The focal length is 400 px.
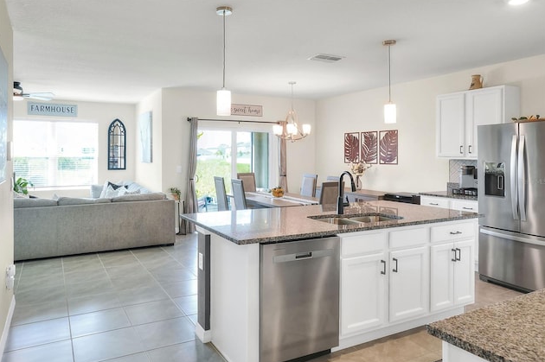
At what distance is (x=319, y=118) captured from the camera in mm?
8355

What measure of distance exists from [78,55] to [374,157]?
4.79 meters

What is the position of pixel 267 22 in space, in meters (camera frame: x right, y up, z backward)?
(-0.04, 1.43, -3.62)

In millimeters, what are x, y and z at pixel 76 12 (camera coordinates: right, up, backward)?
(-1664, 1432, -3392)

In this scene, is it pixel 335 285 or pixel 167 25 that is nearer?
pixel 335 285

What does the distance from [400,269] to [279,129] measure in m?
3.97

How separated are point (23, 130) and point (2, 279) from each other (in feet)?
21.2

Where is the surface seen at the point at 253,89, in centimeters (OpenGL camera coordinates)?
(-35, 163, -709)

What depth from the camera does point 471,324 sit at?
1.22m

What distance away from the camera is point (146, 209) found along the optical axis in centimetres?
600

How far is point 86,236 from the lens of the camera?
18.4 ft

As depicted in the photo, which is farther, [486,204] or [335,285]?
[486,204]

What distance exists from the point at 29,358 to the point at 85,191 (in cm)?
674

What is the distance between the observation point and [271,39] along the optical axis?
410 cm

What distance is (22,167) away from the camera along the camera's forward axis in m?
8.33

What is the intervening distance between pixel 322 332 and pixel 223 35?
9.38 feet

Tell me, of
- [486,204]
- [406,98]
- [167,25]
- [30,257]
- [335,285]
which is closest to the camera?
[335,285]

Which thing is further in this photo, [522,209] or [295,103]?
[295,103]

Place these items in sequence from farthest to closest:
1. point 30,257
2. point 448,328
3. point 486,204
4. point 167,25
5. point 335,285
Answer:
point 30,257, point 486,204, point 167,25, point 335,285, point 448,328

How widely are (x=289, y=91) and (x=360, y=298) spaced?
5027mm

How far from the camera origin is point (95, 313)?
354cm

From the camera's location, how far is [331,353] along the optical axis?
111 inches

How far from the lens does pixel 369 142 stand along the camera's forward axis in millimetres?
7067
